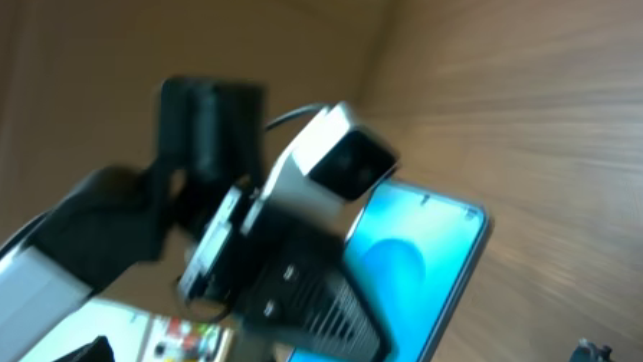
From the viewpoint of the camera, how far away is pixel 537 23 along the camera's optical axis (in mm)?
462

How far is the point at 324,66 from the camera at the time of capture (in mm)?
947

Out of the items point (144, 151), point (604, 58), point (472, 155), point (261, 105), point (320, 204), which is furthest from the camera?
point (144, 151)

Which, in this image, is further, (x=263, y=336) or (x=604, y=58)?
(x=604, y=58)

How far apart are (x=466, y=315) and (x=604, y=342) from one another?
0.148 metres

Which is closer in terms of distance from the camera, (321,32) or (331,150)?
(331,150)

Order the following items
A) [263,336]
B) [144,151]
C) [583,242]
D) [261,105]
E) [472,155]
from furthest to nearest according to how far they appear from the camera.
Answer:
[144,151] > [472,155] > [583,242] > [261,105] > [263,336]

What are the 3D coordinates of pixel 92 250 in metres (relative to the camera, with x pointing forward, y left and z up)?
(0.293, 0.141, -0.043)

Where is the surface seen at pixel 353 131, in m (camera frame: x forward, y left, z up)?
(0.236, -0.016, 0.025)

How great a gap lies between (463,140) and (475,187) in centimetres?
7.3

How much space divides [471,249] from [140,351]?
8.556 ft

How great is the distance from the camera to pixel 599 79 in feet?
1.194

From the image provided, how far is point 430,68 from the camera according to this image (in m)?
0.669

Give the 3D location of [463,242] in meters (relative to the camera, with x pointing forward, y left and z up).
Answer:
(0.189, -0.059, -0.025)

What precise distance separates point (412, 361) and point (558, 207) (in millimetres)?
240

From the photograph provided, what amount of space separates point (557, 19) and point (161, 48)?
2.231 feet

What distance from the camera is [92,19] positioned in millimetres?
835

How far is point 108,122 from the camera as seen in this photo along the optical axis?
2.862ft

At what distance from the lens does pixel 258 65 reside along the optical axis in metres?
0.920

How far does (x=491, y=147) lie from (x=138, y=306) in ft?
2.356

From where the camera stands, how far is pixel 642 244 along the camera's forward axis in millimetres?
287

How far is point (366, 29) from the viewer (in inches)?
37.31

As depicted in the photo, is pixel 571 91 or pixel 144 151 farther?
pixel 144 151
